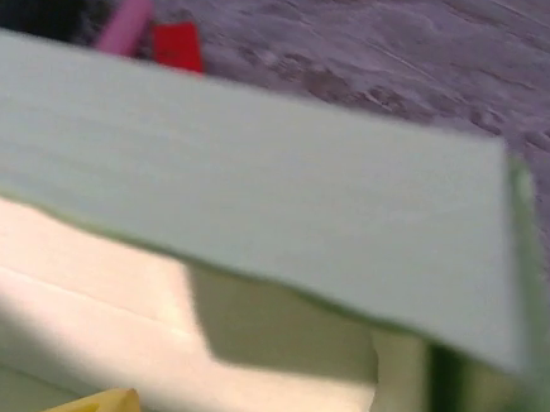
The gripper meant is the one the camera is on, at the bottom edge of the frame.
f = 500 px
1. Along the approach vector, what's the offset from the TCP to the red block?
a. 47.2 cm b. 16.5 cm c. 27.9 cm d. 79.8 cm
c
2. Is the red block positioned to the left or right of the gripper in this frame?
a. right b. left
b
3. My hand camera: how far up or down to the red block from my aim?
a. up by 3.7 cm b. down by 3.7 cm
a
